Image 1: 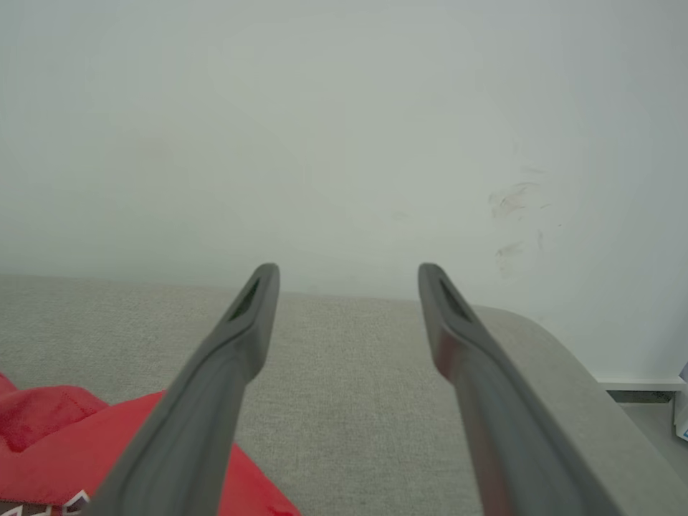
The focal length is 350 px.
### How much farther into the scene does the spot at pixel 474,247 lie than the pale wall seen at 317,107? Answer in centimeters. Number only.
10.4

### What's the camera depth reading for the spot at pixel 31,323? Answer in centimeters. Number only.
34.6

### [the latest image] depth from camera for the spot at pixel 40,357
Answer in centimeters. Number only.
30.4

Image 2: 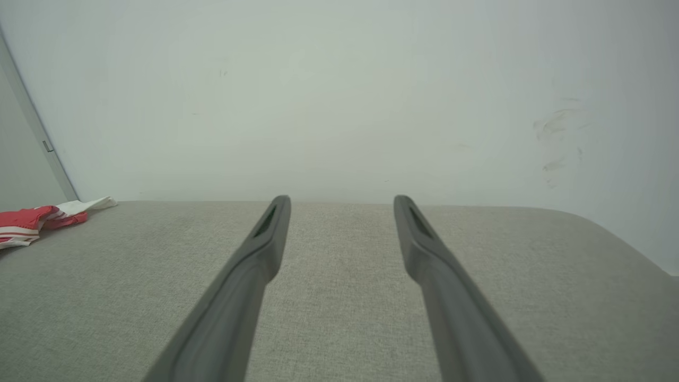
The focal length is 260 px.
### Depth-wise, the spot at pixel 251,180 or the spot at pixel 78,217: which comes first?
spot at pixel 78,217

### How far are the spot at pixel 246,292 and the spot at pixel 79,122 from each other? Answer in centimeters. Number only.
99.7

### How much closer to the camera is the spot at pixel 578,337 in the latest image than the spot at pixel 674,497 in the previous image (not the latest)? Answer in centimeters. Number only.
4.7

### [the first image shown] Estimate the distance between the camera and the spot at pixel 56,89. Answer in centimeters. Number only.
49.6

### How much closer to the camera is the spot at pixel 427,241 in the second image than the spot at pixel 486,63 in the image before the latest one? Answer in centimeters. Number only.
42.1

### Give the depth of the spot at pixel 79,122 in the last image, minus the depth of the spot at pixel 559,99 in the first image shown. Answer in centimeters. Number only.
19.1

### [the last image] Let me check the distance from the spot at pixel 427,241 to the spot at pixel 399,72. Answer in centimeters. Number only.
54.2

